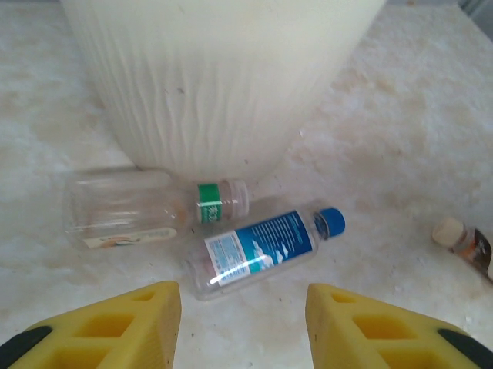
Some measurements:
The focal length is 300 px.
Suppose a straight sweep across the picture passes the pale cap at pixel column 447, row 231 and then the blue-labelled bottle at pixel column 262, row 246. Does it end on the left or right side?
left
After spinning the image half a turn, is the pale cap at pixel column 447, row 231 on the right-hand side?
no
